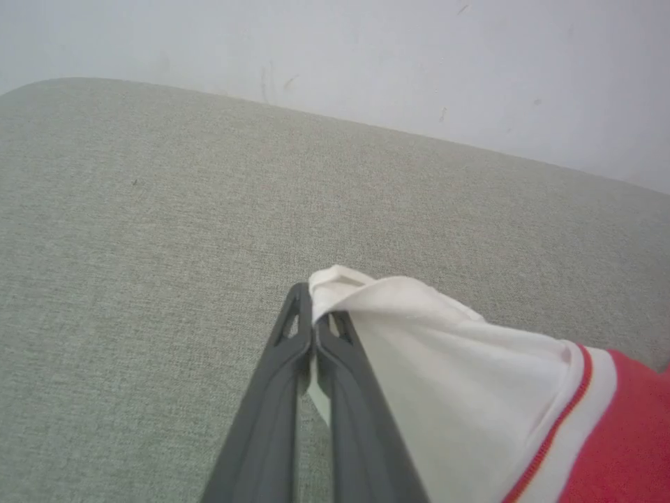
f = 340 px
[request] The spot at pixel (664, 140) is how far from the camera (centimetres)? Answer in JSON.
[reply] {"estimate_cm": 51.7}
[request] What distance is the spot at pixel (243, 225) from the camera at (centimetres)? Answer in JSON.
[reply] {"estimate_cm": 21.1}
[request] camera to the spot at pixel (59, 319) distance pls
Measure in centimetres. Answer in JSON.
[reply] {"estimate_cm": 14.9}
[request] What's the camera depth reading for the spot at pixel (202, 218) (centimetres)? Answer in JSON.
[reply] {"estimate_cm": 21.0}
[request] Of the spot at pixel (230, 336) and the spot at pixel (544, 297), which lies nearer to the camera? Answer in JSON.
[reply] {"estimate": "spot at pixel (230, 336)"}
